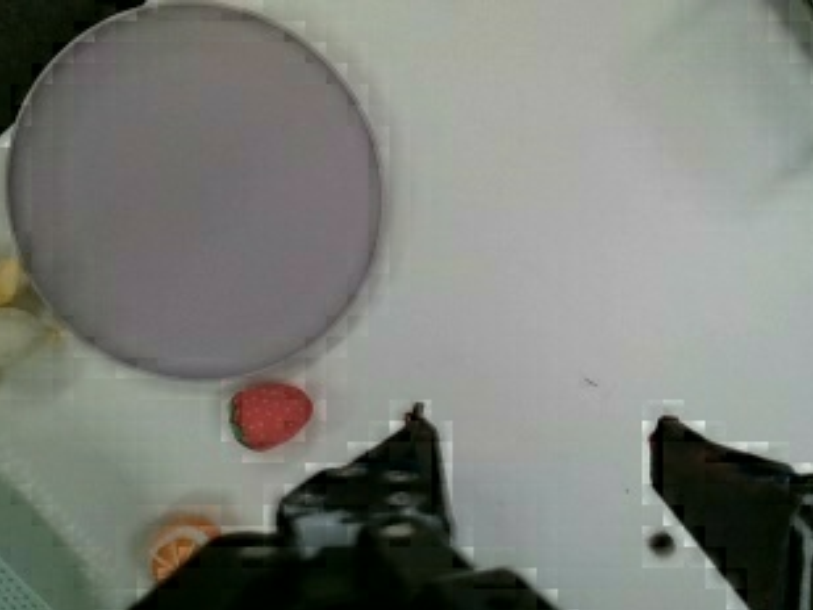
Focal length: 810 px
Would the strawberry at pixel (269,416) be too wide to fit between fingers spread 7 centimeters apart? nope
what sideways direction should the strawberry at pixel (269,416) move in to be centred in the image horizontally? right
